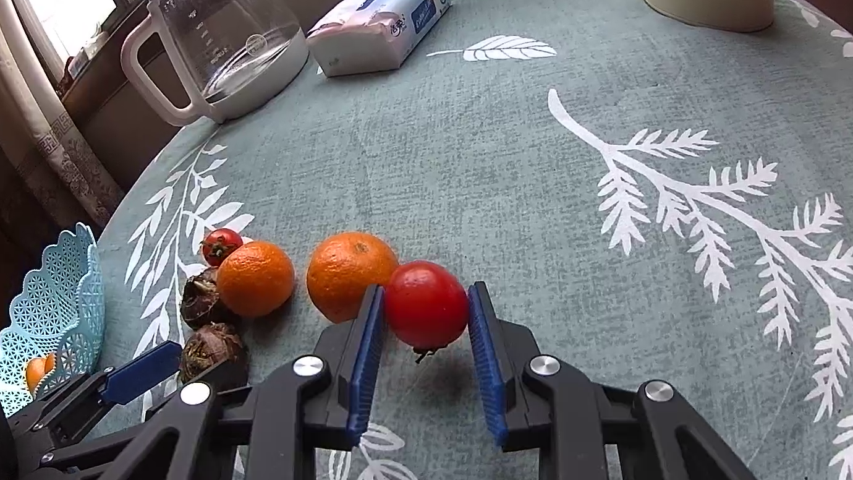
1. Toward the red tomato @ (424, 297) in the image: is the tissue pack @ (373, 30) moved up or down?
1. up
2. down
2
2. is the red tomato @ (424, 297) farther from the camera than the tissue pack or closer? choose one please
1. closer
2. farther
1
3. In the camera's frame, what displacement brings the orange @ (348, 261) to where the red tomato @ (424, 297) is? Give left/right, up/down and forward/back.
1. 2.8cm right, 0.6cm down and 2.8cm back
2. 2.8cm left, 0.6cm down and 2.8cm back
1
